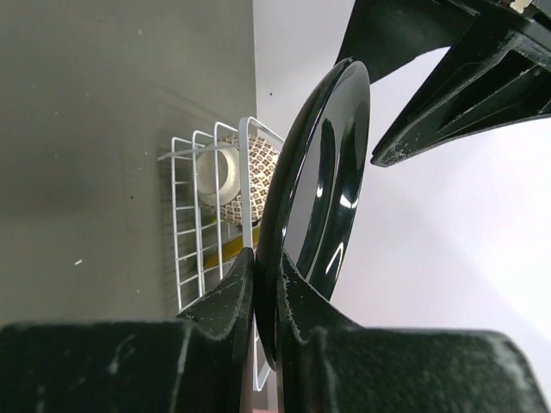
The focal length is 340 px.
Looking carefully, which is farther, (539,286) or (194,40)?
(539,286)

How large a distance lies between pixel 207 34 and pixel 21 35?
354 mm

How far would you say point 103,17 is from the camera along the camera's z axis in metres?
0.309

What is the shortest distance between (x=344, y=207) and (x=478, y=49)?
12.1 centimetres

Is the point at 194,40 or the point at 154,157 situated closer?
the point at 154,157

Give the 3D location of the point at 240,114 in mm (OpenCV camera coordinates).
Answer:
(-72, -198, 700)

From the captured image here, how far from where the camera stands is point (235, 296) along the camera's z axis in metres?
0.091

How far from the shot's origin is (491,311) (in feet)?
2.470

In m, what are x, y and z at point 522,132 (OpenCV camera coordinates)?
(0.521, -0.161, 0.704)

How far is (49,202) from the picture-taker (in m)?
0.250

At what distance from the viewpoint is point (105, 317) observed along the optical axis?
0.304m

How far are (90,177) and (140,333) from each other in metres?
0.299

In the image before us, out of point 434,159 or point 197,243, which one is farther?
point 434,159

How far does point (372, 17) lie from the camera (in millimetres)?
203

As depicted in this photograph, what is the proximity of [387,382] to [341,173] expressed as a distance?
0.195 m

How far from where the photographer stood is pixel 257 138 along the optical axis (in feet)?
1.342

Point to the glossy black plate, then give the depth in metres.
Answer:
(321, 185), 0.204 metres

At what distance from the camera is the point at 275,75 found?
2.650 ft
